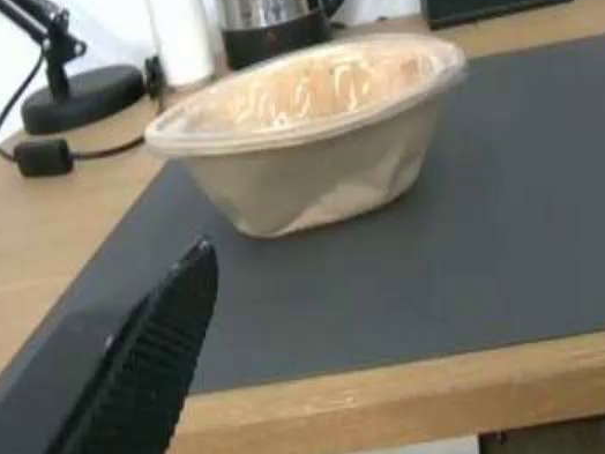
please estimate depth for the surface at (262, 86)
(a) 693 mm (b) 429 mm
b
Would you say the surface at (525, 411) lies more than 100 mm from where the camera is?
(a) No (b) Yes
b
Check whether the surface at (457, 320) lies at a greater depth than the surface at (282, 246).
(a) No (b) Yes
a
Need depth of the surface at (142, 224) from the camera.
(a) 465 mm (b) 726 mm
a
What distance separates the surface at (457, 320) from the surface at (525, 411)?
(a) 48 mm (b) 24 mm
a
